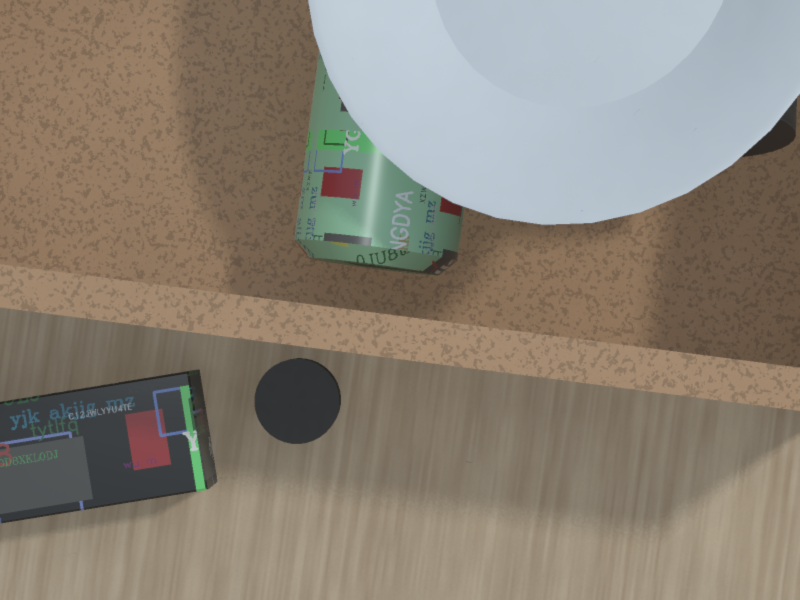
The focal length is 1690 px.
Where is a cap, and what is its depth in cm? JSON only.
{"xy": [297, 400], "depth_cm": 64.4}
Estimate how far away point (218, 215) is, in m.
0.661
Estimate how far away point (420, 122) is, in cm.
57.4
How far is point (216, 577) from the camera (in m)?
0.661
